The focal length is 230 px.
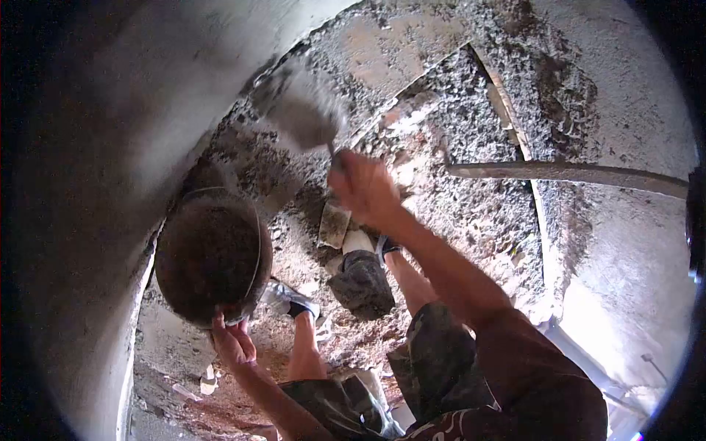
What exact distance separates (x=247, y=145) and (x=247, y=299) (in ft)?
1.038

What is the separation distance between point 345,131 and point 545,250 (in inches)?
55.98

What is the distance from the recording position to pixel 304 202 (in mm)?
609

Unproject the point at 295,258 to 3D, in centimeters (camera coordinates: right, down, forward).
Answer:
(-20.3, 10.9, 69.8)

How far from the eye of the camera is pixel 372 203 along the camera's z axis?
293 mm

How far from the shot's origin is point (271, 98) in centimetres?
26.4

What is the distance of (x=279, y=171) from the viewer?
473 millimetres

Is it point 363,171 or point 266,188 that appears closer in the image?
point 363,171

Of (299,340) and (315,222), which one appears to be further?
(315,222)

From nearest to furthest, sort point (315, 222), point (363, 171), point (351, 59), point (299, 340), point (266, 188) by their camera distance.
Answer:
point (363, 171) < point (351, 59) < point (266, 188) < point (299, 340) < point (315, 222)

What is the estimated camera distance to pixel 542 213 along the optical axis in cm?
82.3

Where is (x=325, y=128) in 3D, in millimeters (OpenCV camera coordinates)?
(-51, -145, 319)

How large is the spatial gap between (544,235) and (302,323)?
4.189 ft

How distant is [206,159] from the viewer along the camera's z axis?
41.2cm

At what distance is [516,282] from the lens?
1.188 metres

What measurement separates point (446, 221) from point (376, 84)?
1.894 ft

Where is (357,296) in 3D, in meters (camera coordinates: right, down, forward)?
(-0.002, 0.156, 0.471)

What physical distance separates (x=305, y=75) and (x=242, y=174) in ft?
0.843

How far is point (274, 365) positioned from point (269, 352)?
100mm

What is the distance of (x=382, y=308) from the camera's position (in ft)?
1.567

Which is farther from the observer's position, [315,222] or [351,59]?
[315,222]

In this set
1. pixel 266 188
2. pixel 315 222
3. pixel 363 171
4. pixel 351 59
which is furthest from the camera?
pixel 315 222

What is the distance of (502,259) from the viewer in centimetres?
99.1
